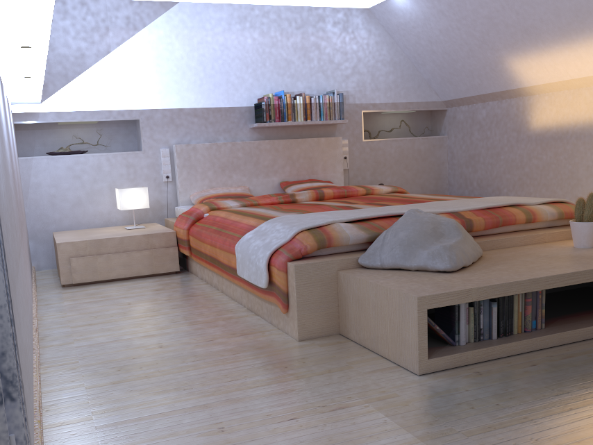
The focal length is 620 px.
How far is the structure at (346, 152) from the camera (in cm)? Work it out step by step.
Endpoints: (345, 139), (346, 169)
Real span ≈ 30.0 cm
Span in pixels = √((346 − 345)² + (169 − 139)²) = 30 px
Depth = focal length × real span / span in pixels = 620 × 30.0 / 30 = 620.0 cm
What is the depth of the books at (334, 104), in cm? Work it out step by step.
Endpoints: (333, 89), (333, 120)
Real span ≈ 28.9 cm
Span in pixels = 120 − 89 = 31 px
Depth = focal length × real span / span in pixels = 620 × 28.9 / 31 = 578.0 cm
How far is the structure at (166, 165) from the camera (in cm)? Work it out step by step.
Endpoints: (164, 148), (167, 181)
Real span ≈ 30.0 cm
Span in pixels = √((167 − 164)² + (181 − 148)²) = 33 px
Depth = focal length × real span / span in pixels = 620 × 30.0 / 33 = 563.6 cm
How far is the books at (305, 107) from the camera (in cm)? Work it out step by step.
Endpoints: (304, 93), (304, 121)
Real span ≈ 26.0 cm
Span in pixels = 121 − 93 = 28 px
Depth = focal length × real span / span in pixels = 620 × 26.0 / 28 = 575.7 cm
